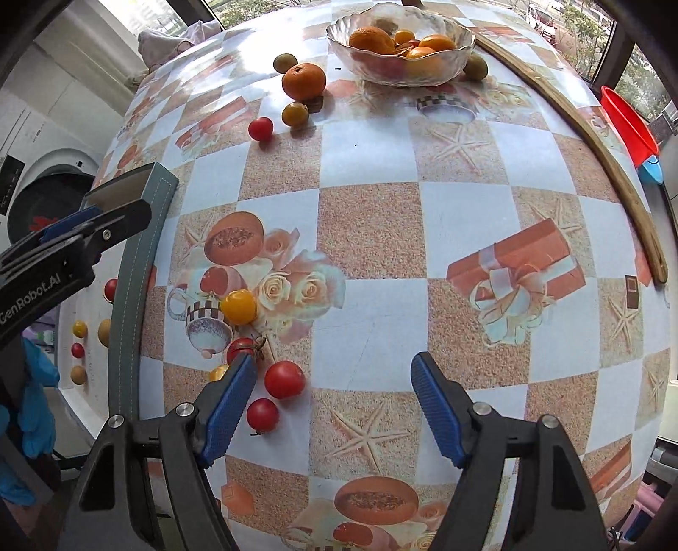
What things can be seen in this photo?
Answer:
There are red and yellow tomatoes, oranges and other small fruit, a glass bowl, a long wooden stick, a grey-edged box or tray and a patterned tablecloth.
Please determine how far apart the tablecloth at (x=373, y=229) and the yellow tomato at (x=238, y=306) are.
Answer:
0.093 metres.
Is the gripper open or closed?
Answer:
The gripper is open.
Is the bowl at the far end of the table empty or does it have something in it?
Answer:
It has fruit in it.
